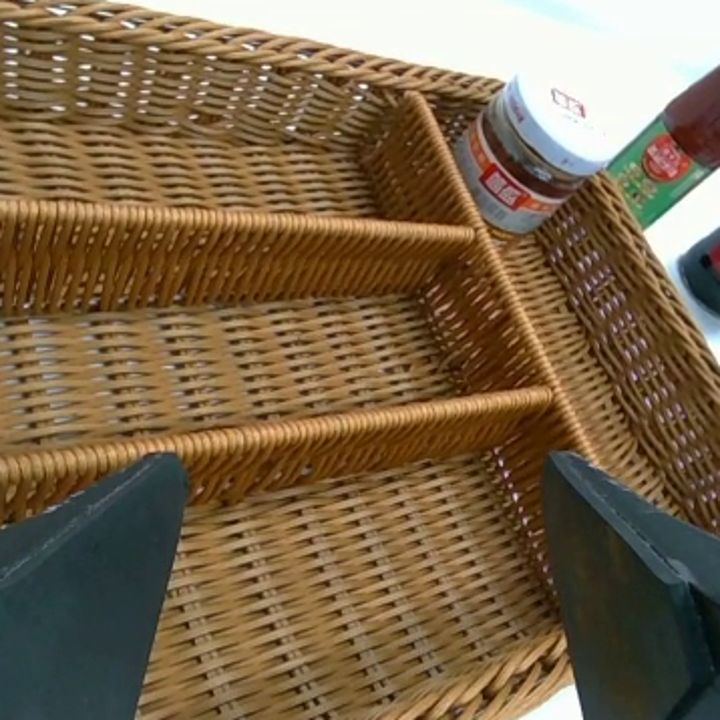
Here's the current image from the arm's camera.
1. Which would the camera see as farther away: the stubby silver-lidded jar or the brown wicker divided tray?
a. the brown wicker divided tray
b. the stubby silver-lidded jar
b
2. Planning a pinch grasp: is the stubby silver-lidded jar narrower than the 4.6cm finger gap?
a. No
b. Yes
a
